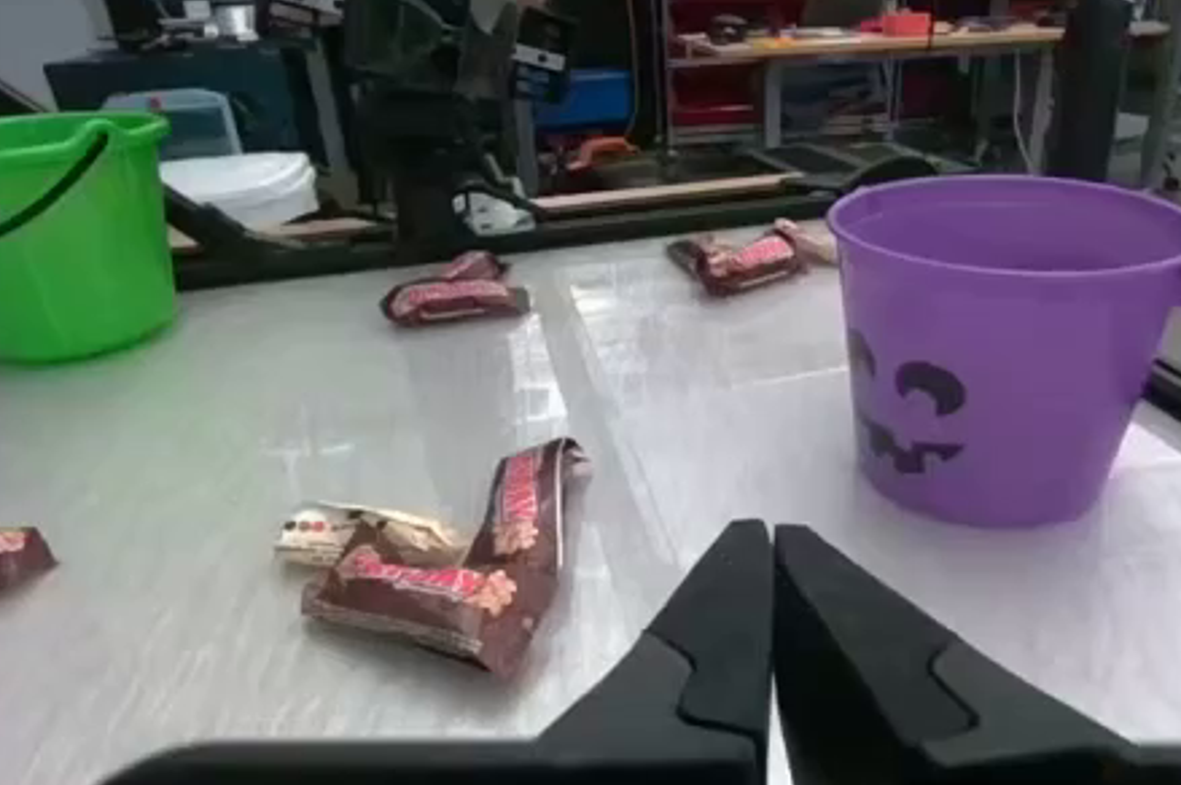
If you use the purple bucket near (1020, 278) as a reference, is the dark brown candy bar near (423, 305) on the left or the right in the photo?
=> Left.
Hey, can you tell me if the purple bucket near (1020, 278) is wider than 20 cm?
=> No.
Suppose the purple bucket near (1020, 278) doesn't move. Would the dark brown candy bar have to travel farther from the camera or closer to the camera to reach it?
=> Closer.
